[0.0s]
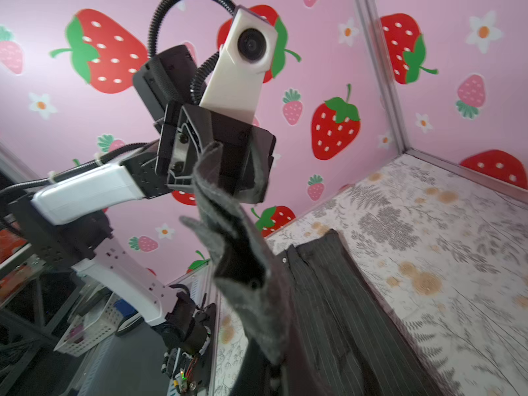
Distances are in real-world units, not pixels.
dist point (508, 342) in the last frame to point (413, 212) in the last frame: 27.6 centimetres.
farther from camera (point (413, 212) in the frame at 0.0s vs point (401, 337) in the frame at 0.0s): Point (413, 212) in the frame at 0.0s.
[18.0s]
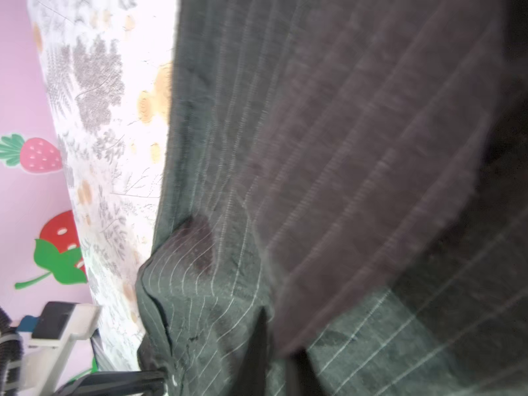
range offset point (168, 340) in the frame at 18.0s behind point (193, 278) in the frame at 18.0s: 8.9 centimetres.
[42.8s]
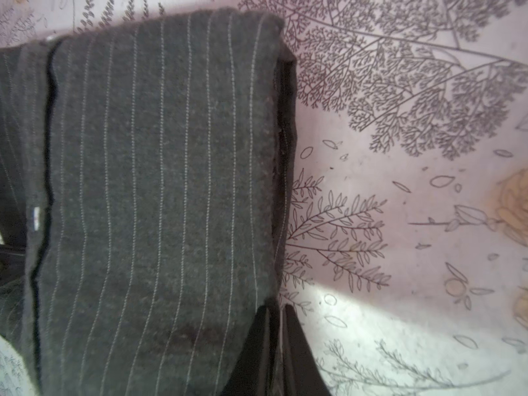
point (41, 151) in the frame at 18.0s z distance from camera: 45.7 centimetres.
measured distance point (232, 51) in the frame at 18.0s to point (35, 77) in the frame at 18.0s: 51.0 centimetres.
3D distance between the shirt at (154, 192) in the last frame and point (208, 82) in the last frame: 5.0 centimetres.
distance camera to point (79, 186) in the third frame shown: 11.2 centimetres.
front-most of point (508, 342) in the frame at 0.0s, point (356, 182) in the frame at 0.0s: Point (508, 342) in the frame at 0.0s.
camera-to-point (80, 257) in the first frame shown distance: 39.1 centimetres.
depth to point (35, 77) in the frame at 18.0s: 41.5 centimetres.
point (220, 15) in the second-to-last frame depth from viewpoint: 11.3 centimetres.
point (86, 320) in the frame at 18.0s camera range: 22.2 centimetres.
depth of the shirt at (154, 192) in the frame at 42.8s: 10.2 centimetres.
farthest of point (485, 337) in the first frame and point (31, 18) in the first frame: Point (31, 18) in the first frame.
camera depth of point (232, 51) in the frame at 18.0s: 11.5 centimetres.
